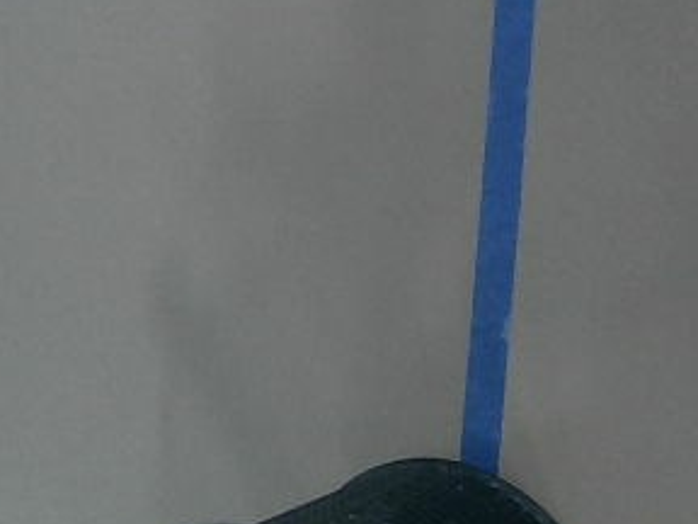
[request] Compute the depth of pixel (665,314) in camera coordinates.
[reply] Roughly 257mm
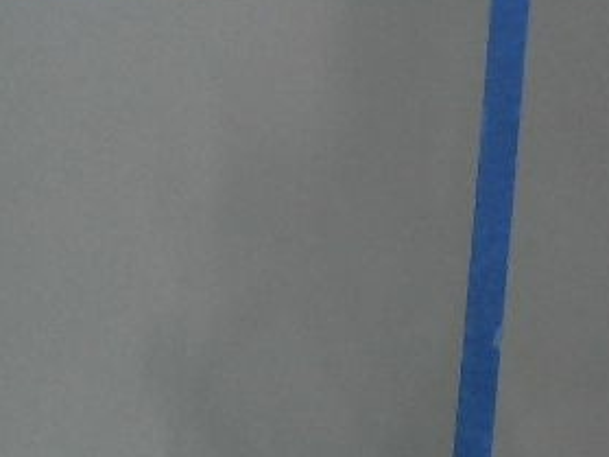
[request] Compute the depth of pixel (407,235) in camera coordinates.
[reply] Roughly 264mm
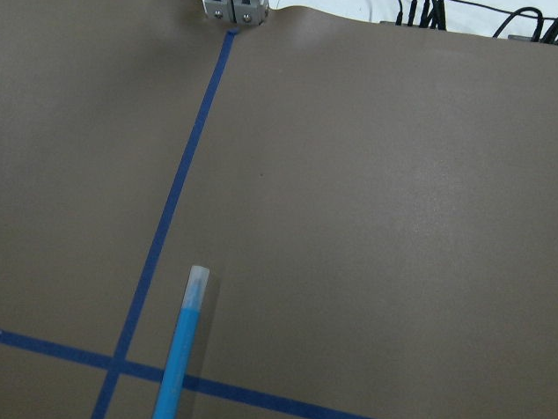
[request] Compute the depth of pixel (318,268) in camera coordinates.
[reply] Roughly 339mm
